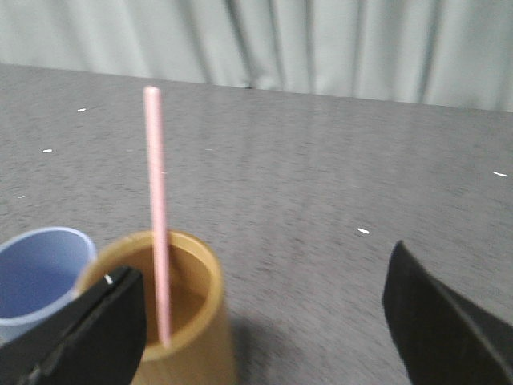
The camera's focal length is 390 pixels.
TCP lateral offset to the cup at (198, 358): 0.033 m to the left.
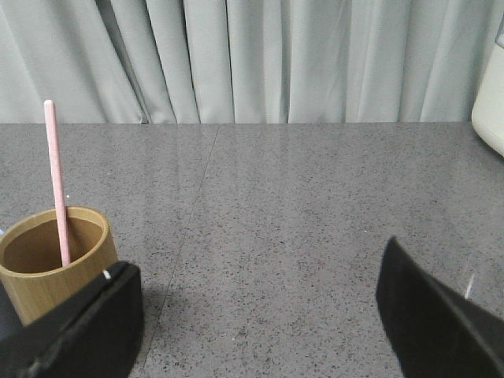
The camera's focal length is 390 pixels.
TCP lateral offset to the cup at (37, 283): 0.147 m to the left.
